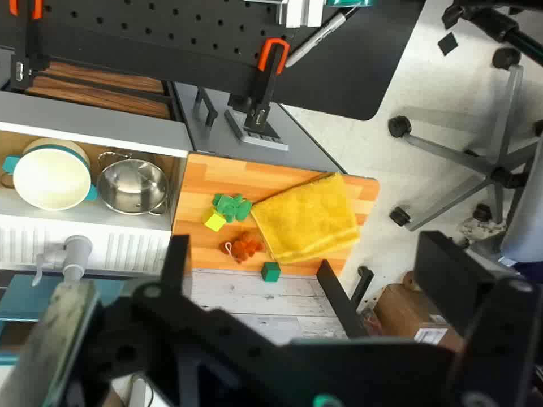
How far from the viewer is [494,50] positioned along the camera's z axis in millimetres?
1384

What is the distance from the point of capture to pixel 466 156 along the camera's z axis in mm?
1394

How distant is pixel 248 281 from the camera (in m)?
0.849

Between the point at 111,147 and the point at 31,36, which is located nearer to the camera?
the point at 31,36

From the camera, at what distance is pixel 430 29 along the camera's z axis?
1297 millimetres

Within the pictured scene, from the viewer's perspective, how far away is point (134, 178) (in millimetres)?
748

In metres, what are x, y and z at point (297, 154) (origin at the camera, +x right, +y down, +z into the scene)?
(0.051, -0.100, 0.846)

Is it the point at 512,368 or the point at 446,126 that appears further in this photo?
the point at 446,126

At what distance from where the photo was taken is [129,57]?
0.448 meters

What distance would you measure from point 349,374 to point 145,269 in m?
0.758

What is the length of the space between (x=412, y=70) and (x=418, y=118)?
16.5 cm

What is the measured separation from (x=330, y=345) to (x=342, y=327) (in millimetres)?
739

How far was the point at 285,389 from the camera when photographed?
2.84 inches

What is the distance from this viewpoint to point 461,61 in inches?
54.18

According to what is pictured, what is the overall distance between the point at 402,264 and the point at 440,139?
21.04 inches

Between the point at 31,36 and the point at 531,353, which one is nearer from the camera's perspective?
the point at 531,353

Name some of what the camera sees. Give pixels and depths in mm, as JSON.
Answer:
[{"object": "counter", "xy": [215, 174], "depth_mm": 729}]

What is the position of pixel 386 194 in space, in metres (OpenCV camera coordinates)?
(0.411, -0.032, 1.544)
